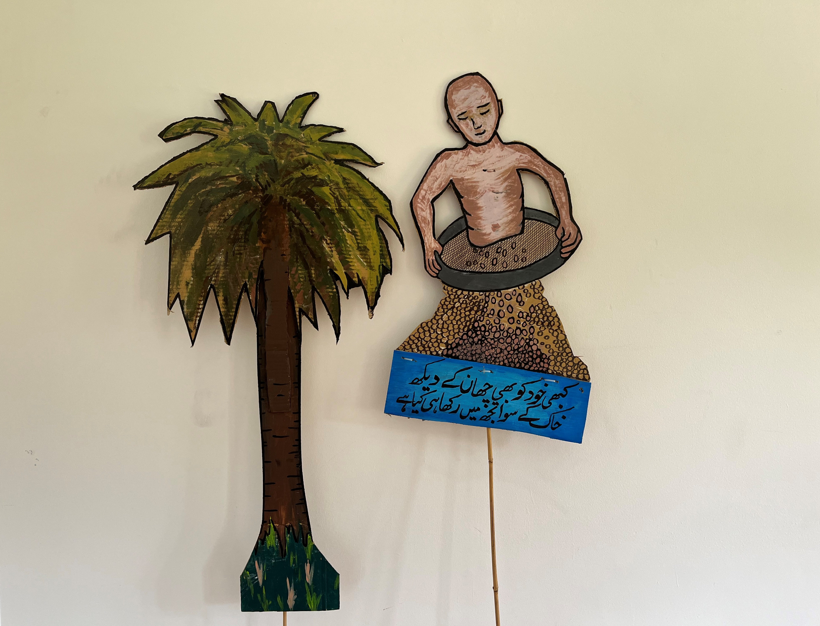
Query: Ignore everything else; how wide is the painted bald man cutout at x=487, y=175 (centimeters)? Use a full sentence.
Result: The breadth of the painted bald man cutout at x=487, y=175 is about 27 cm.
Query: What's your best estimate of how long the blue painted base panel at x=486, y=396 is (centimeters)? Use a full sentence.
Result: The longest visible dimension of the blue painted base panel at x=486, y=396 is 31 cm.
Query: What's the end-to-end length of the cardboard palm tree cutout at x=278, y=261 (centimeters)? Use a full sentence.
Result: Physically, the cardboard palm tree cutout at x=278, y=261 is about 80 cm in length.
